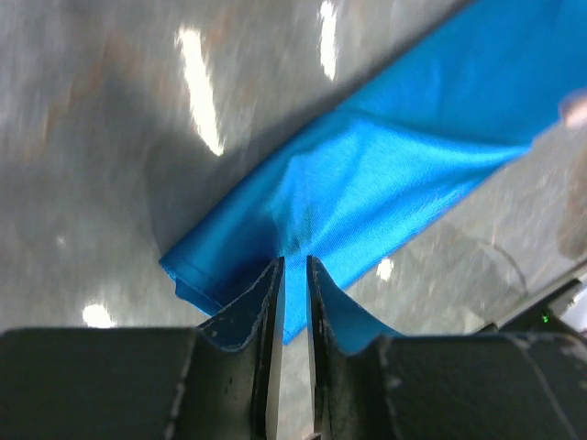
The difference in camera distance, the spot at pixel 201,207 minus the spot at pixel 66,131, is 4 cm.
Between the spot at pixel 519,16 and the spot at pixel 167,142, the one more in the foreground is the spot at pixel 167,142.
Between the spot at pixel 345,267 and the spot at pixel 446,324, the greater distance from the camera belongs to the spot at pixel 446,324.
